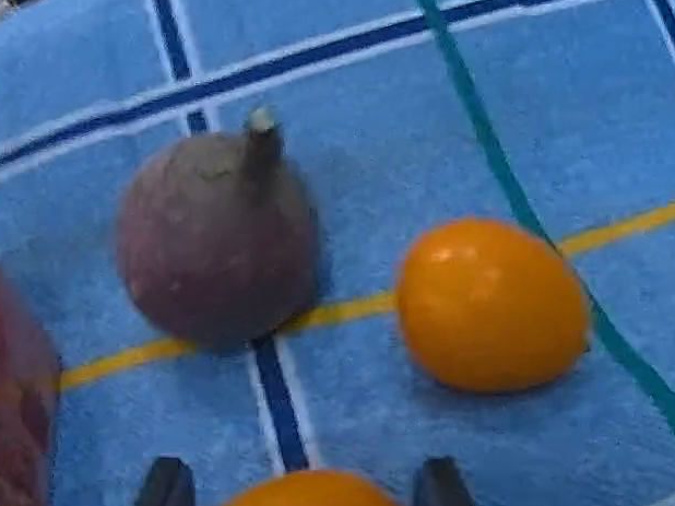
Ignoring the half of the frame that the purple stemmed fruit @ (216, 243) is missing from, which half remains to look at, right or left? Return JSON.
Answer: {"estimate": "left"}
Taking min over x of the image's centre point and the purple stemmed fruit @ (216, 243), which would be picked, the object or the centre? Return JSON.
Answer: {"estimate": "the object"}
